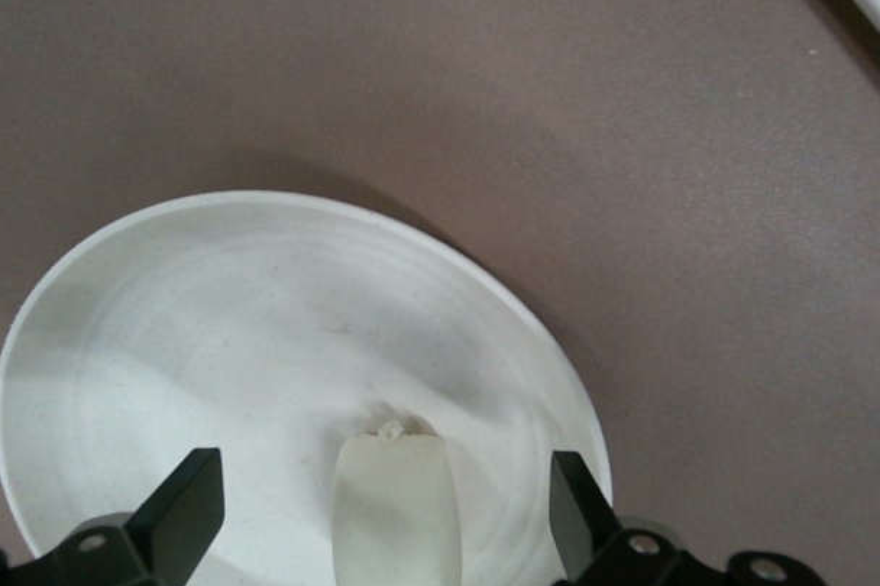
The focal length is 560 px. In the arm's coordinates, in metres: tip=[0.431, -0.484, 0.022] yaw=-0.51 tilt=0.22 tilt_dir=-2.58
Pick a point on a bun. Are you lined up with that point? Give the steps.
Bun: at (395, 521)
Spot straight below the gripper: (389, 471)
Gap right in the image ≈ 0.003 m
Gap up in the image ≈ -0.010 m
Image right, in the arm's axes = (cos(yaw), sin(yaw)) = (cos(-0.51), sin(-0.51)) = (0.873, -0.488)
Image up, in the arm's axes = (-sin(yaw), cos(yaw)) = (0.488, 0.873)
Move = gap right × image right + gap up × image up = 0.003 × (0.873, -0.488) + (-0.010) × (0.488, 0.873) = (-0.002, -0.010) m
Goal = tip + move = (0.431, -0.484) + (-0.002, -0.010) = (0.429, -0.494) m
Distance to move = √((-0.002)² + (-0.010)²) = 0.010 m
Lined up (within 0.02 m)? 0.010 < 0.02, so yes
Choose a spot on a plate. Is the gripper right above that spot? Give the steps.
Plate: at (245, 340)
Spot straight below the gripper: (389, 471)
Gap right in the image ≈ -0.050 m
Gap up in the image ≈ 0.034 m
Image right, in the arm's axes = (cos(yaw), sin(yaw)) = (cos(-0.51), sin(-0.51)) = (0.873, -0.488)
Image up, in the arm's axes = (-sin(yaw), cos(yaw)) = (0.488, 0.873)
Move = gap right × image right + gap up × image up = -0.050 × (0.873, -0.488) + 0.034 × (0.488, 0.873) = (-0.027, 0.054) m
Goal = tip + move = (0.431, -0.484) + (-0.027, 0.054) = (0.404, -0.430) m
Distance to move = √((-0.027)² + 0.054²) = 0.060 m
Lined up (within 0.02 m)? 0.060 ≥ 0.02, so no
